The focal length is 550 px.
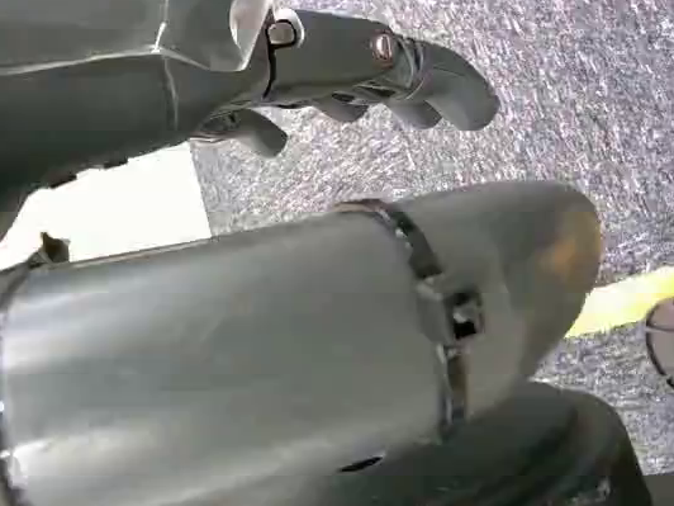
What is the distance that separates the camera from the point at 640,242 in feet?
1.746

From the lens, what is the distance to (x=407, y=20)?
2.301 ft

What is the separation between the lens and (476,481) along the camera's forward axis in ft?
0.265

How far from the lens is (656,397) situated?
542 mm

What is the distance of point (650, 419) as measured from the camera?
0.549 meters

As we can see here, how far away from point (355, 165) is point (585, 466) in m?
0.736

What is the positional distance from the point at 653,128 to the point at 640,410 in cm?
28.9

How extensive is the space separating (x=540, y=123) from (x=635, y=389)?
30.1 centimetres

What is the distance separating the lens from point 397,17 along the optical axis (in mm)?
712

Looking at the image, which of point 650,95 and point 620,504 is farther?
point 650,95

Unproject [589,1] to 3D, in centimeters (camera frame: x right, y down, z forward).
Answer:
(25.4, -25.3, 53.6)

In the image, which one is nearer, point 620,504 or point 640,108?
point 620,504

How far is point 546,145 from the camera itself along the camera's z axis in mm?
589

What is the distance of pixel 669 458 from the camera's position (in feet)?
1.775

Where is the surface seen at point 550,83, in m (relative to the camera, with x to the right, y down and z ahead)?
(0.230, -0.183, 0.577)

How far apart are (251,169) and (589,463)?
0.949 metres

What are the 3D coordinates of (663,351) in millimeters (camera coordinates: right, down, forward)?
(317, 96, 515)

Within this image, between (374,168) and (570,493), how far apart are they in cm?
71.7

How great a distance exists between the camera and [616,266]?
552mm

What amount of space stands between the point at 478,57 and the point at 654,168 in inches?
9.33
